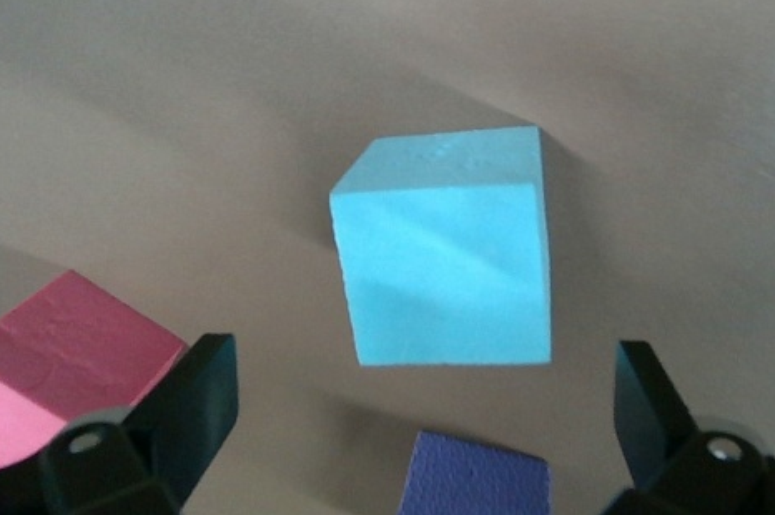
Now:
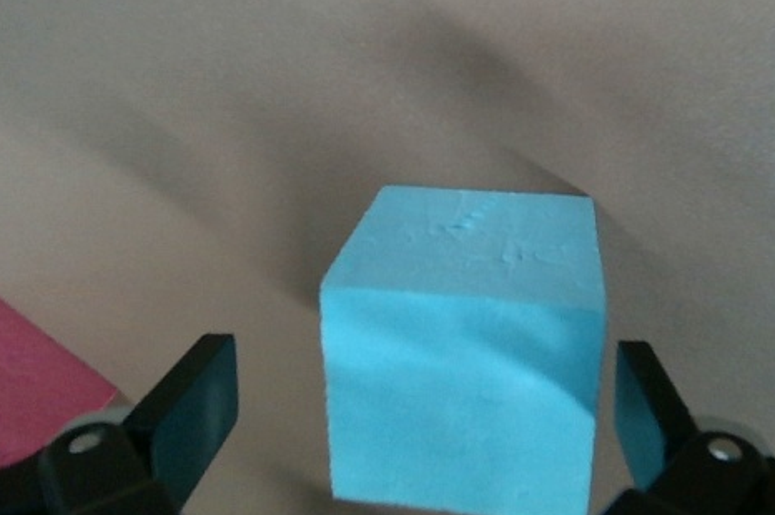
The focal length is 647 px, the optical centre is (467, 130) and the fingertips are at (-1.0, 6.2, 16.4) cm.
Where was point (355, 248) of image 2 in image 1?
[353, 173]
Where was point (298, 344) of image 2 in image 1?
[322, 279]
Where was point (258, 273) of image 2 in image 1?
[286, 226]
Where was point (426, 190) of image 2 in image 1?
[408, 137]
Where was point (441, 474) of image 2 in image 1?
[439, 333]
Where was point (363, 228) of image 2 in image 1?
[359, 162]
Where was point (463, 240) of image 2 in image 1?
[435, 160]
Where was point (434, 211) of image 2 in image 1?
[414, 147]
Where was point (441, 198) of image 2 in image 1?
[420, 140]
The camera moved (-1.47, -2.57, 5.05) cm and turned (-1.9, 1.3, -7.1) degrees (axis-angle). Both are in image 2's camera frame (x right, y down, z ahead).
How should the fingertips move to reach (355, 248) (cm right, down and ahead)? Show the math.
In image 1: (353, 173)
Lens distortion: small
Corrected for the turn = (353, 173) rotated by (1.9, -1.3, 7.1) degrees = (335, 136)
Disparity in y = 136 − 248 = -112 px
Pixels from centre = 136 − 130 = 6 px
Depth = (focal length × move down − pixels from centre × move ahead) / disparity = (647 × (-2.57) − 6 × 5.05) / (-112) = (-1662.79 − 30.3) / (-112) = -1693.09 / (-112) = 15.1 cm
Right of the camera = (x − centre x) × depth / focal length = (355 − 467) × 15.1 / 647 = -2.6 cm
Down from the camera = (y − centre y) × depth / focal length = (248 − 130) × 15.1 / 647 = 2.8 cm
Offset = (right, down, depth) − fingertips = (-2.6, 2.8, 15.1) − (-1.0, 6.2, 16.4) = (-1.6, -3.4, -1.3) cm
Between the fingers? no
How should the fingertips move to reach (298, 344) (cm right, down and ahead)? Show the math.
In image 1: (322, 279)
Lens distortion: small
Corrected for the turn = (322, 279) rotated by (1.9, -1.3, 7.1) degrees = (292, 238)
Disparity in y = 238 − 344 = -106 px
Pixels from centre = 238 − 130 = 108 px
Depth = (focal length × move down − pixels from centre × move ahead) / disparity = (647 × (-2.57) − 108 × 5.05) / (-106) = (-1662.79 − 545.4) / (-106) = -2208.19 / (-106) = 20.8 cm
Right of the camera = (x − centre x) × depth / focal length = (298 − 467) × 20.8 / 647 = -5.4 cm
Down from the camera = (y − centre y) × depth / focal length = (344 − 130) × 20.8 / 647 = 6.9 cm
Offset = (right, down, depth) − fingertips = (-5.4, 6.9, 20.8) − (-1.0, 6.2, 16.4) = (-4.4, 0.7, 4.4) cm
Between the fingers? no
